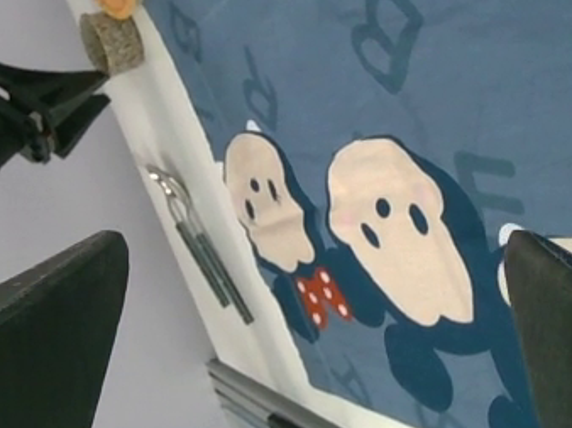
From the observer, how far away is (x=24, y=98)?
62.0cm

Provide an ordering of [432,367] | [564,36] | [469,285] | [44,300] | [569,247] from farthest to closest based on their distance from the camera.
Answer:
[432,367]
[469,285]
[569,247]
[564,36]
[44,300]

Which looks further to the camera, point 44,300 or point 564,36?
point 564,36

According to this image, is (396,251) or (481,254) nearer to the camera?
(481,254)

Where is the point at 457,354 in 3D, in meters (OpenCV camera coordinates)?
(0.113, 0.092, 0.439)

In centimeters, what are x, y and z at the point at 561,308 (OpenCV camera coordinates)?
(4.8, 1.7, 11.5)

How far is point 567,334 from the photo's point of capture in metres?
0.111

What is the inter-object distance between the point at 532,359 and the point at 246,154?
46.5cm

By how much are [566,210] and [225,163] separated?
37.5 cm

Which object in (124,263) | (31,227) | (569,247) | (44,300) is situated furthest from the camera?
(31,227)

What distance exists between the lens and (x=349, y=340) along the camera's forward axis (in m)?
0.570

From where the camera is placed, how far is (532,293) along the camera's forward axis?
13.1 cm

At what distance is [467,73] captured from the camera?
1.041 ft

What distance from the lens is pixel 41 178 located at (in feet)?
2.965

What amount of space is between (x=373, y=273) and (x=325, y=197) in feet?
0.214

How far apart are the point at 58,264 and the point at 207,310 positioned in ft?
2.615

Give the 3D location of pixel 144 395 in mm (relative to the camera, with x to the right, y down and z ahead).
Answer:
(-200, 257, 992)

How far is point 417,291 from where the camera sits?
446 mm

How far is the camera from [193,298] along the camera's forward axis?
101.2cm

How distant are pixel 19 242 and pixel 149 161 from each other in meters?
0.216

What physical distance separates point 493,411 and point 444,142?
0.189 m

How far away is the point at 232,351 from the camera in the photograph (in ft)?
2.906
